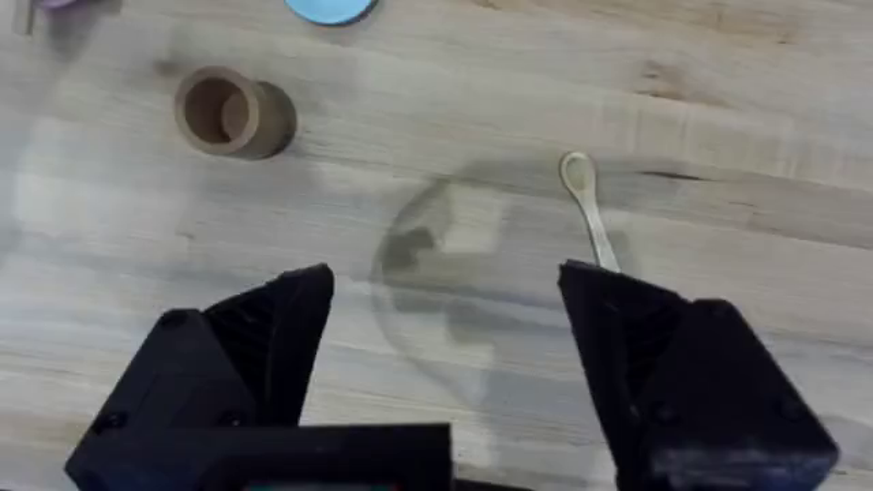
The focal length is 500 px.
Could a parallel gripper set to 2 cm close around the brown container?
1. Yes 2. No
2. No
How far does the spoon at (577, 164) lie from the point of view of this shot?
1. 84.9 cm 2. 39.2 cm
2. 39.2 cm
